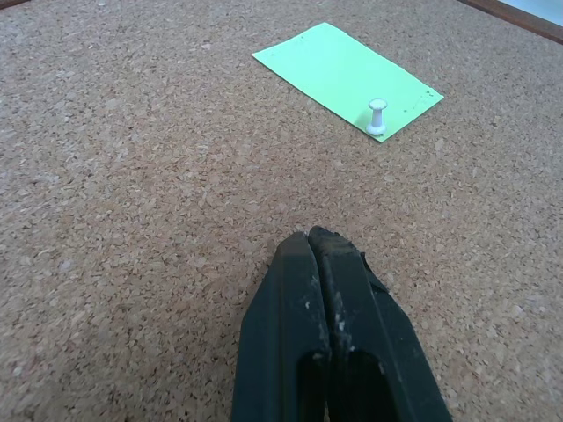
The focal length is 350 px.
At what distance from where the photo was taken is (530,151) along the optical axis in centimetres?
14.7

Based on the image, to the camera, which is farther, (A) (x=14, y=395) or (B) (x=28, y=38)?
(B) (x=28, y=38)

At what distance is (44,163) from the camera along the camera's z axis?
110mm

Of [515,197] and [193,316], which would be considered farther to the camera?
[515,197]

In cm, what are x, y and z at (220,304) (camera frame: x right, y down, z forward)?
(-1.6, 2.5, 9.3)

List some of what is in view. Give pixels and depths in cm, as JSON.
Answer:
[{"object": "white pin", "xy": [376, 117], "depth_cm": 13.2}]

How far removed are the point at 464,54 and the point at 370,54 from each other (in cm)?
5.6

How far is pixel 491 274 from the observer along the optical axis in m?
0.109

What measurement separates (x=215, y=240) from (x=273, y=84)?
0.078 m

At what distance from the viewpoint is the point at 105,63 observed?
141 mm

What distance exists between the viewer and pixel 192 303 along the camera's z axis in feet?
0.303

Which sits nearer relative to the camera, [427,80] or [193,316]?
[193,316]

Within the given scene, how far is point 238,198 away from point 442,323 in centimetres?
7.1

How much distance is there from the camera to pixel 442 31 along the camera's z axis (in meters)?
0.197

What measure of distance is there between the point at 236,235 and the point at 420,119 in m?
0.097

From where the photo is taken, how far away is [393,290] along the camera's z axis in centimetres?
10.2

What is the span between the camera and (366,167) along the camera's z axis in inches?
5.04

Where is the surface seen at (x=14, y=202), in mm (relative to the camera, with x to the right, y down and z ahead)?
(-79, -3, 102)
